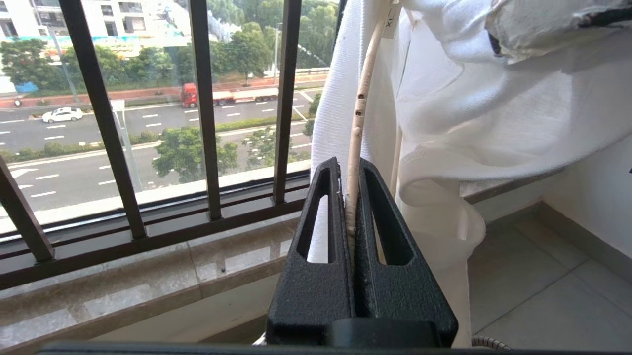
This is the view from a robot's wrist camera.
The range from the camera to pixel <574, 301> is 107.3 centimetres.
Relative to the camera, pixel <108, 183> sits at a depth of 55.8 centimetres.
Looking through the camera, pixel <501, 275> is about 118.0 centimetres away.
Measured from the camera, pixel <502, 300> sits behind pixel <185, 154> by 49.7 centimetres.
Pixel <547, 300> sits 109.4 centimetres from the camera.
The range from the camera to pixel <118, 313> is 57.4 centimetres.
